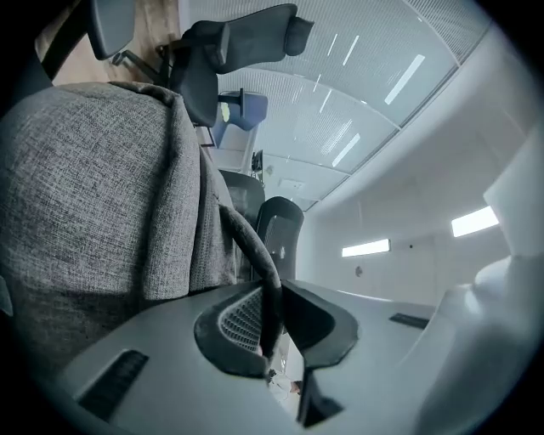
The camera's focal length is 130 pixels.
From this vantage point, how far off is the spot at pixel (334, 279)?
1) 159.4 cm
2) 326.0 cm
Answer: 2)
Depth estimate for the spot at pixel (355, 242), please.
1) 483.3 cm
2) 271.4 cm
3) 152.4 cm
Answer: 2)
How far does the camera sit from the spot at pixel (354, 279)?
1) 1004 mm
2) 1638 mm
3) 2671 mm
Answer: 3)
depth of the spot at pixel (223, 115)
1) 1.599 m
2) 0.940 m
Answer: 2)
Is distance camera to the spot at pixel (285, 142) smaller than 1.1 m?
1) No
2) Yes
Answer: 1)
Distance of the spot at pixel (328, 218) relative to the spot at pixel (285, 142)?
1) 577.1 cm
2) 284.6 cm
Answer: 2)
